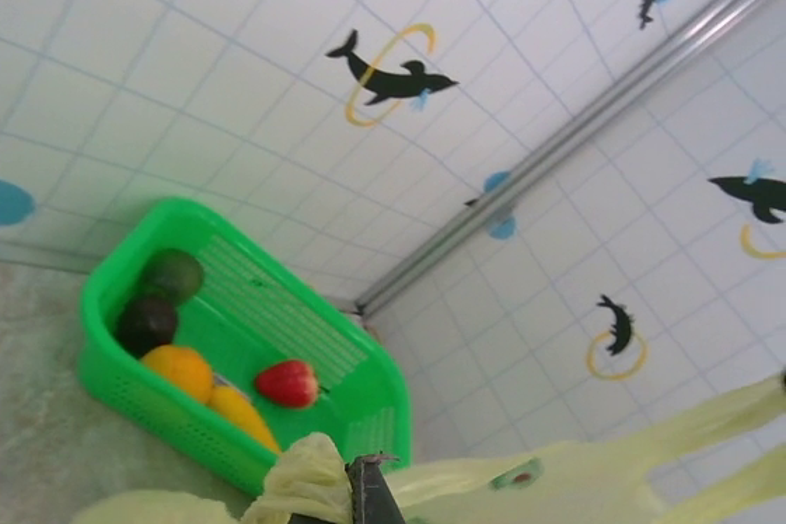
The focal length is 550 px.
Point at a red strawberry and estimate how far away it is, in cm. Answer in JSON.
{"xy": [289, 384], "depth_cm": 62.8}
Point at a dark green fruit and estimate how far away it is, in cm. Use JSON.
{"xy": [171, 276], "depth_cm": 58.1}
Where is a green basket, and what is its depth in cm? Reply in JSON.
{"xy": [251, 318], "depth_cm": 68.1}
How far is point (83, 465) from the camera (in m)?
0.451
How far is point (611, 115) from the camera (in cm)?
76.5
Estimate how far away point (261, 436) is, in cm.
52.7
